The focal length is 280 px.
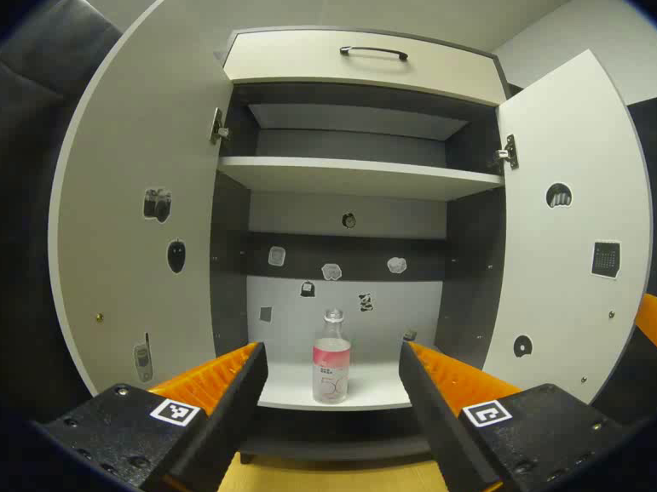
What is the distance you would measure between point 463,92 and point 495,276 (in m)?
0.360

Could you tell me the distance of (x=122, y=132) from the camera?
0.151 m

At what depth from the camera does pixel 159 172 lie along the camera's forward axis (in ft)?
0.732

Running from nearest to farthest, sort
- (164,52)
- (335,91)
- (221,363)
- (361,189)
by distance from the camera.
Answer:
(221,363) → (164,52) → (335,91) → (361,189)

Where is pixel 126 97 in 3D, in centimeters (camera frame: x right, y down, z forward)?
(-16.3, -12.9, 13.9)

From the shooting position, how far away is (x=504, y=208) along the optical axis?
386 mm

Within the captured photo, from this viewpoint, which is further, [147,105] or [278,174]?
[278,174]

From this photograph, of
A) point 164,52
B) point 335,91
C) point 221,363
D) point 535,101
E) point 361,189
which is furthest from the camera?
point 361,189

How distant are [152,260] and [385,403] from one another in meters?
0.420

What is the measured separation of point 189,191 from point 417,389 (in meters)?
0.319

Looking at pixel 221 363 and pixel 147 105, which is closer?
pixel 221 363

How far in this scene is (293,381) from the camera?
0.461m

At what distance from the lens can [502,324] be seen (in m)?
0.350

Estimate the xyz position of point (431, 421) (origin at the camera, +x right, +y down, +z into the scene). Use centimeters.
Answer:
(3.9, 8.0, 8.1)

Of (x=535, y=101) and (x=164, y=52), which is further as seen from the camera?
(x=535, y=101)

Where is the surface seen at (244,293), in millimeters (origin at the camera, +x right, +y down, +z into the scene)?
(-193, 126, 602)

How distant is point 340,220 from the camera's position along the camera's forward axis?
615 millimetres

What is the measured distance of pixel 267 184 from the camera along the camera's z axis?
20.73 inches

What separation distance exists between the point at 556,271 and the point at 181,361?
18.61 inches

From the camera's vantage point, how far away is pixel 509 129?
33.8 cm

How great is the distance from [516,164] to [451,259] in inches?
12.13

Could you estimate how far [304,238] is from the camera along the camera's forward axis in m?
0.615

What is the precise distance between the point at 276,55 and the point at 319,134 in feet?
0.913
